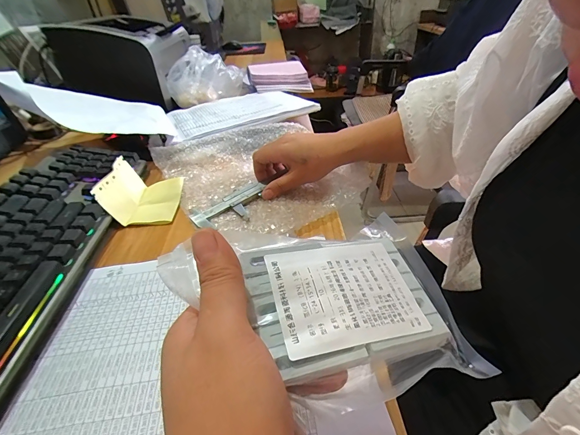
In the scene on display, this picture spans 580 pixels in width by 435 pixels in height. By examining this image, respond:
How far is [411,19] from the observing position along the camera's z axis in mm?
2187

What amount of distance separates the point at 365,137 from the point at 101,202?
33.9 cm

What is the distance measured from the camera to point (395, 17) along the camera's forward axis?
217.8cm

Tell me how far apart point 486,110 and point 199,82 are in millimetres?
622

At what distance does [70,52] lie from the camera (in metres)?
0.697

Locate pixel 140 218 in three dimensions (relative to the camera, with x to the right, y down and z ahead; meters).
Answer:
(-0.191, 0.001, 0.383)

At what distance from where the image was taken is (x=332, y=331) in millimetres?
145

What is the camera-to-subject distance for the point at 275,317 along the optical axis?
0.150 meters

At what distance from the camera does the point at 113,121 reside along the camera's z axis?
1.783ft

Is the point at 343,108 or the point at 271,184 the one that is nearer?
the point at 271,184

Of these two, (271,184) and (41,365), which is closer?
(41,365)

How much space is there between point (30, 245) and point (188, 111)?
461 millimetres

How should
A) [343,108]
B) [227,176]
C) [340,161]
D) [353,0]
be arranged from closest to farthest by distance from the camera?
[340,161], [227,176], [343,108], [353,0]

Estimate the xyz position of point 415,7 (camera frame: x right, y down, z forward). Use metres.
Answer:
(0.913, -1.522, 2.170)

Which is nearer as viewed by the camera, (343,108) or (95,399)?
(95,399)

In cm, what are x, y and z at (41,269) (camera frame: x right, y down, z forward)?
(-23.1, 4.8, 27.8)

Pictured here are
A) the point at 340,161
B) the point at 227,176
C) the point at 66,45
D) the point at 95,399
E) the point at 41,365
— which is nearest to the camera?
the point at 95,399

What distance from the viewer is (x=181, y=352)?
0.415 feet

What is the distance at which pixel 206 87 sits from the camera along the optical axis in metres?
0.712

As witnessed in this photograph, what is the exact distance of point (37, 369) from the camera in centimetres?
24.2

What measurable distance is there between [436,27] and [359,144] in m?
2.116

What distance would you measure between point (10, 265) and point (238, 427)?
29.9cm

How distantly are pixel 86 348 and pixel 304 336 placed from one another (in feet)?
0.716
